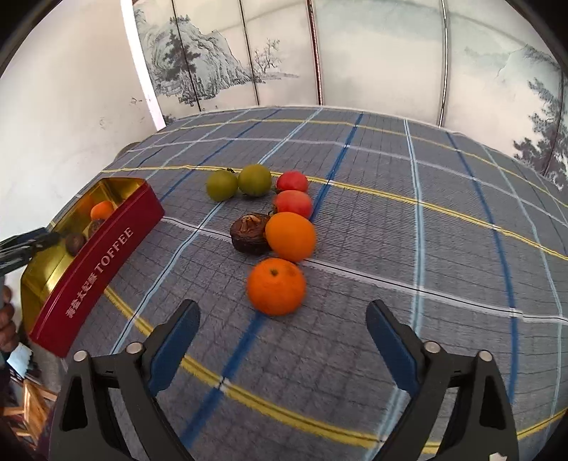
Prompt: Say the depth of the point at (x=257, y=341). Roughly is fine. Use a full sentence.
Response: The range from the camera to the point at (x=257, y=341) is 13cm.

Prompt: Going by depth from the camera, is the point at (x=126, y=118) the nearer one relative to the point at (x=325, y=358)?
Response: no

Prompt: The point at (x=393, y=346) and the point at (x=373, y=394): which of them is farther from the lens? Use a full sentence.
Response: Of the pair the point at (x=393, y=346) and the point at (x=373, y=394), the one farther out is the point at (x=373, y=394).

